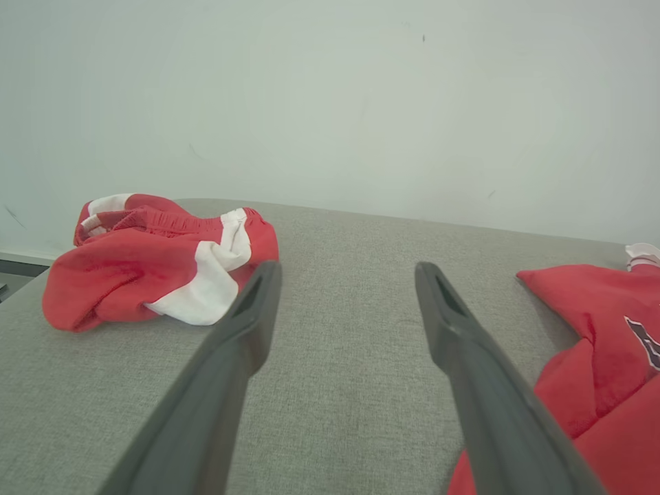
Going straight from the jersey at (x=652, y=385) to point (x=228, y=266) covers 309 millimetres.
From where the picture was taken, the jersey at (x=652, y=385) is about 205 millimetres away.
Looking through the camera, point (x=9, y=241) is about 777 millimetres away.
